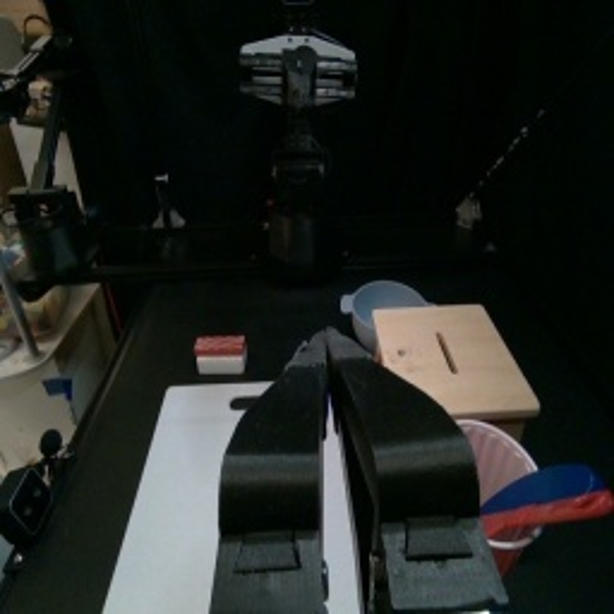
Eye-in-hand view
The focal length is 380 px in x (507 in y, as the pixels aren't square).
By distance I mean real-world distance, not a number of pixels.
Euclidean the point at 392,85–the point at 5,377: 93.1 centimeters
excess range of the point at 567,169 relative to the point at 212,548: 24.7 centimeters
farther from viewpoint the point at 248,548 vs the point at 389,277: the point at 389,277
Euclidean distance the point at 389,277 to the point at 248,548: 74.6 centimeters
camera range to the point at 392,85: 84.1 centimeters
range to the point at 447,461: 7.2 centimeters
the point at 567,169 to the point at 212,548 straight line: 70.8 centimeters
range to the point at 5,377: 74.0 centimeters
